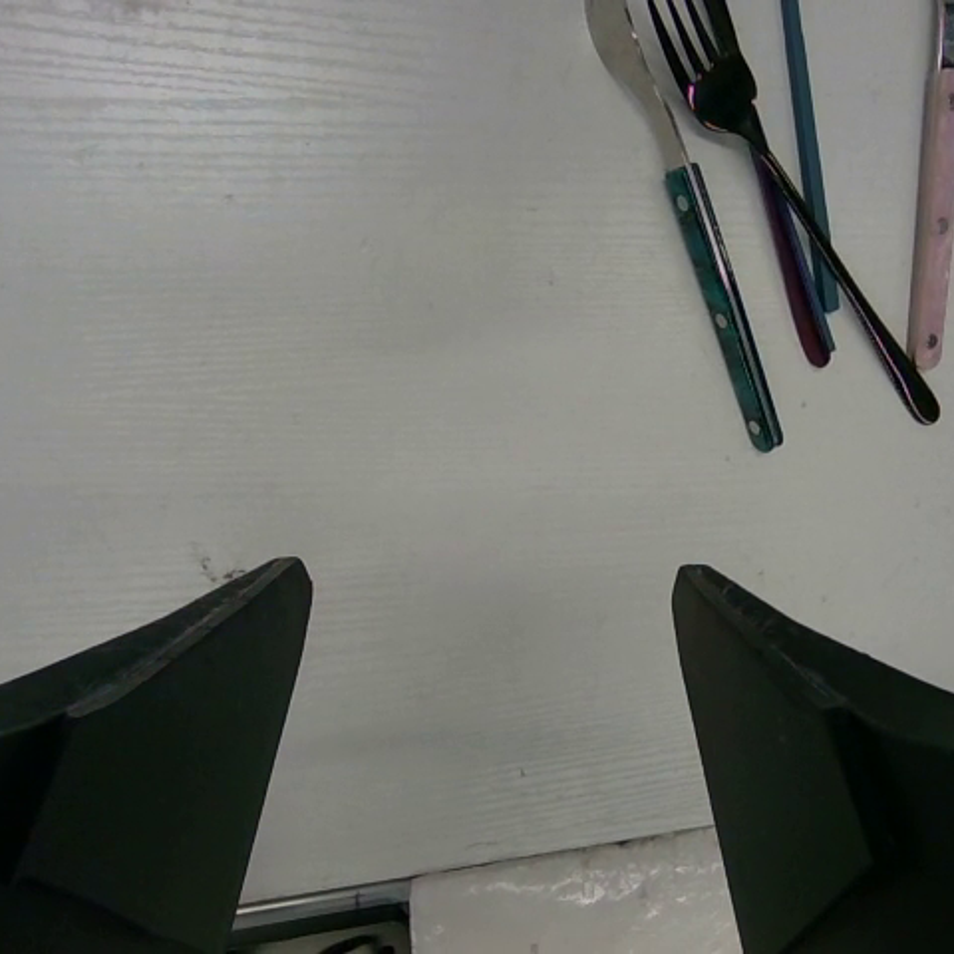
- Which side of the image centre is crowded by the teal-handled utensil @ (724, 336), left or right?
A. left B. right
- B. right
- Turn the image a quarter turn anticlockwise: which of the dark purple fork @ (724, 94) or the teal-handled utensil @ (724, 336) is then nearer the left-hand edge?
A. the teal-handled utensil B. the dark purple fork
- B. the dark purple fork
- Is the claim 'the dark purple fork @ (724, 94) is not on the right side of the photo' correct?
A. no B. yes
- A. no
- If the camera image were mistakenly flipped horizontally, would the pink-handled fork @ (937, 199) appear to the right or left of the gripper?
A. left B. right
- A. left
- If the dark purple fork @ (724, 94) slid into the pink-handled fork @ (937, 199), which way would the pink-handled fork @ (937, 199) get knocked from the camera's view, left or right?
A. right B. left
- A. right
- Which way should the camera turn, right or left, for the teal-handled utensil @ (724, 336) to still be visible after whatever is at the centre of the current view has left the frame?
A. right B. left
- A. right
